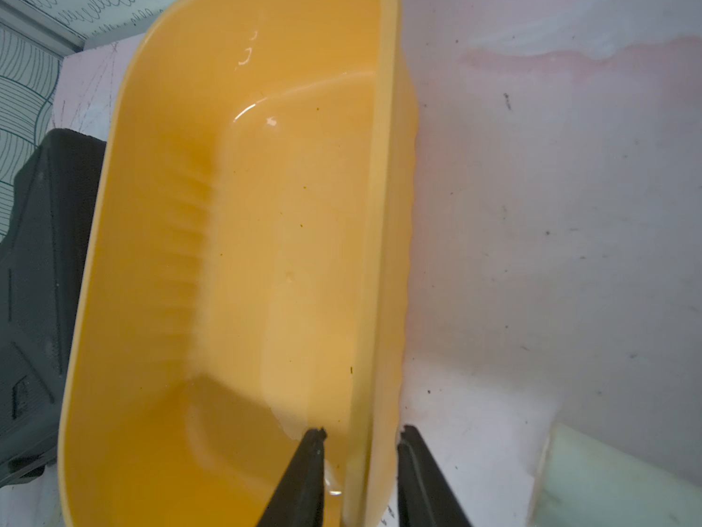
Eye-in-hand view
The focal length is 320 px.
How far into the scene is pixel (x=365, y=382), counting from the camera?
3.3 in
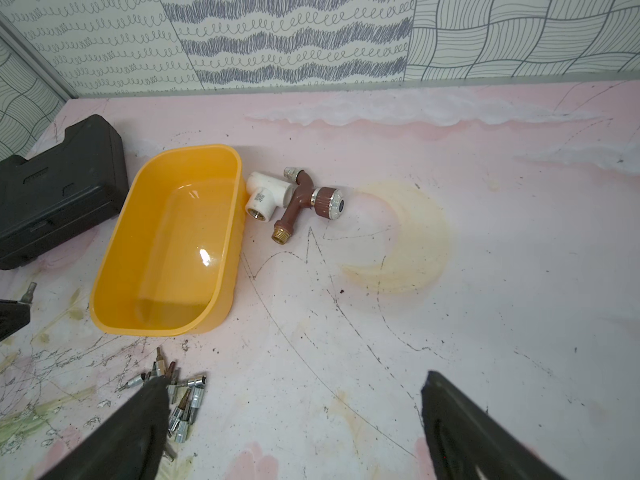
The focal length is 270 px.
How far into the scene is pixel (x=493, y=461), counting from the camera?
2.7 in
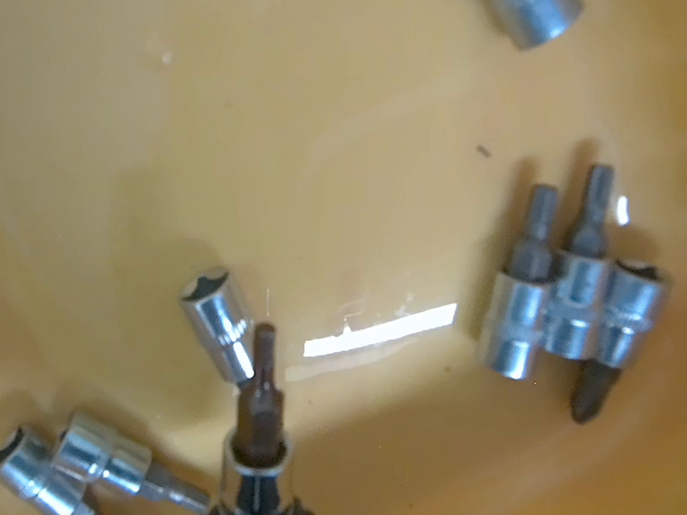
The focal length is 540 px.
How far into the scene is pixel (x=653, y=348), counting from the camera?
4.8 in
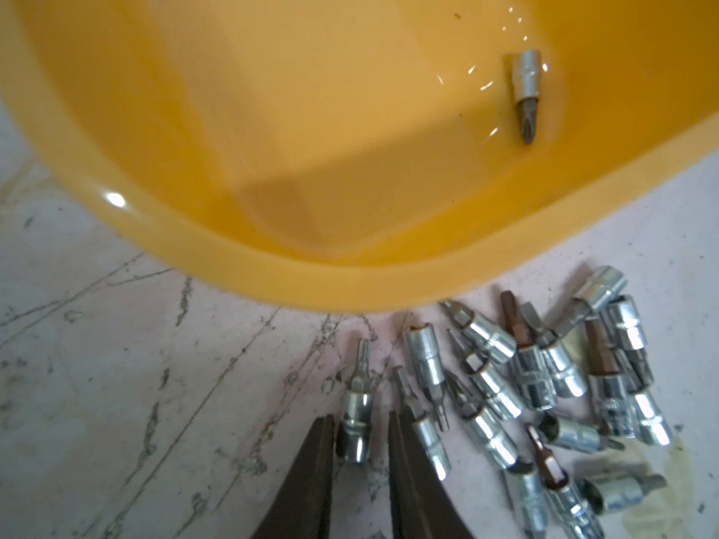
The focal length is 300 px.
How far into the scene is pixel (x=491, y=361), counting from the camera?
4.1 in
